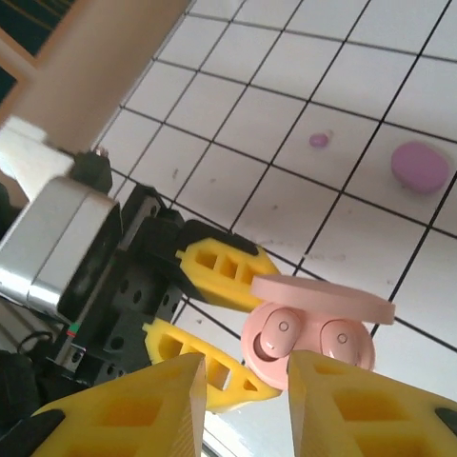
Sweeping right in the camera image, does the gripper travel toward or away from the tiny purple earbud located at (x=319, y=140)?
toward

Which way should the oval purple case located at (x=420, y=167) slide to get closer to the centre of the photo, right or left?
left

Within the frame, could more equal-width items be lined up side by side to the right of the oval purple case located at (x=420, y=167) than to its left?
no

